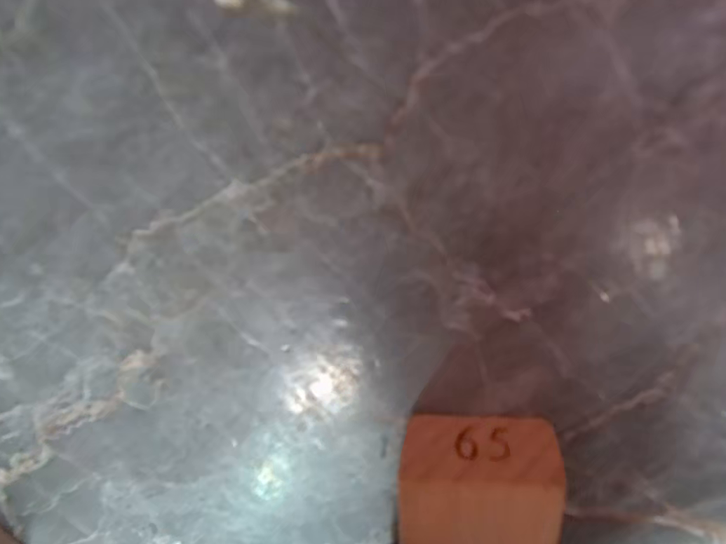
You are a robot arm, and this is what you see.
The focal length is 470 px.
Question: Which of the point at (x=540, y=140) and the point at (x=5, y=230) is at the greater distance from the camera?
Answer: point at (x=5, y=230)

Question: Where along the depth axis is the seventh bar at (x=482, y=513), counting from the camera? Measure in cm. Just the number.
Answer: 6.6

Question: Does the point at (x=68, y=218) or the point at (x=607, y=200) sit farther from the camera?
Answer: point at (x=68, y=218)

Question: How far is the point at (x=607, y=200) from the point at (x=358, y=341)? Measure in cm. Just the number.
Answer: 4.2

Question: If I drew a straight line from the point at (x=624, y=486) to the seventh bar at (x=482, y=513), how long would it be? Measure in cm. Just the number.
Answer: 3.0

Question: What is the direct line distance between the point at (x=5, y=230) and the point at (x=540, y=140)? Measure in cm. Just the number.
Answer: 7.8

